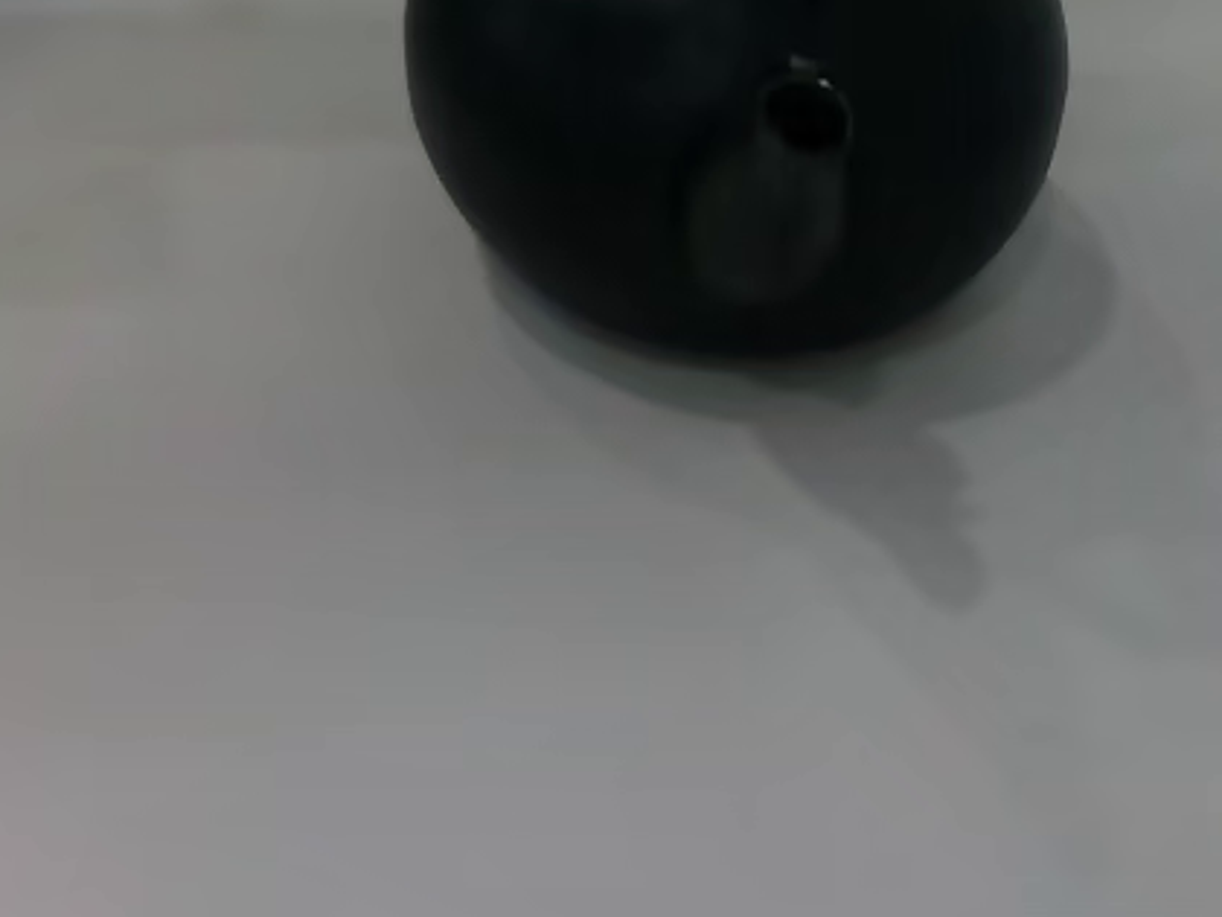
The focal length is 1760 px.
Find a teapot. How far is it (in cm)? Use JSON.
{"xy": [644, 173], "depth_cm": 30.7}
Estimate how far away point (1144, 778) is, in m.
0.29
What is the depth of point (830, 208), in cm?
28.9
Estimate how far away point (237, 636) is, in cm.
29.2
